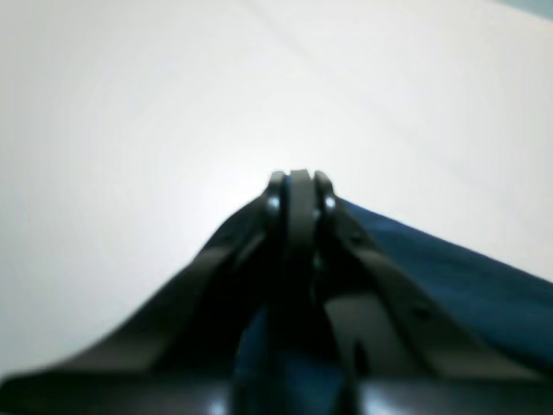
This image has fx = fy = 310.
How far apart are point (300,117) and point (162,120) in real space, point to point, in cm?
Approximately 11.2 centimetres.
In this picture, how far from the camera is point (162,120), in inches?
The camera is 10.0 inches from point (162,120).
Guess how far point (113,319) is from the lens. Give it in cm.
The depth is 18.1 centimetres.
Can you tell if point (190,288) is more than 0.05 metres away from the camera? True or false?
true
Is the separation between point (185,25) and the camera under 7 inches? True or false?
false
